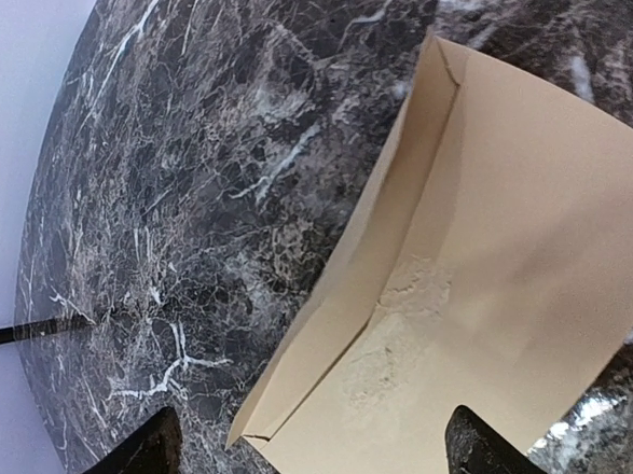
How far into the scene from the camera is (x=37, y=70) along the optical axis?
337 mm

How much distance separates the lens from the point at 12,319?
0.67 m

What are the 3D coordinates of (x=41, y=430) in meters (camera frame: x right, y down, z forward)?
(-0.625, 0.439, 0.598)

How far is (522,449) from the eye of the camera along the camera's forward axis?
10.8 cm

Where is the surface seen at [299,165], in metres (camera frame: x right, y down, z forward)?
(-0.007, -0.031, 0.159)

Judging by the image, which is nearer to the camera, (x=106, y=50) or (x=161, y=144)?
(x=161, y=144)

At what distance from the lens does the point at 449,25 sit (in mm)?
118

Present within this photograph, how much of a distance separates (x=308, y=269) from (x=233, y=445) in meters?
0.13

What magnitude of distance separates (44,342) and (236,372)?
46.1cm

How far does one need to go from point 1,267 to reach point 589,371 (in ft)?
2.71

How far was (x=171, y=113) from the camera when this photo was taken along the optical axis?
21.1 centimetres

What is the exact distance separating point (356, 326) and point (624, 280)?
0.335 feet

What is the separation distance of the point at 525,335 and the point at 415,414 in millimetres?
54

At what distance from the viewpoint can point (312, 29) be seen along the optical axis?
15.1 cm

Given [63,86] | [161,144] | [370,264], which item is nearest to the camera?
[370,264]

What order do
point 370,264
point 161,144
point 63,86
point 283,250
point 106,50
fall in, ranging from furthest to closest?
point 63,86
point 106,50
point 161,144
point 283,250
point 370,264

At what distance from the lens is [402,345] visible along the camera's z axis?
5.30 inches

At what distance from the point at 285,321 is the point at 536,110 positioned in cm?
13.7

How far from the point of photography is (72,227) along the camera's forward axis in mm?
322

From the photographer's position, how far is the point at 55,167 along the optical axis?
0.35 meters

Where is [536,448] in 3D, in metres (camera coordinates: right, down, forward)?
(0.083, 0.079, 0.106)

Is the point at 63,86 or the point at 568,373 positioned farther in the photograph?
the point at 63,86

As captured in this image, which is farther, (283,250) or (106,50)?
(106,50)
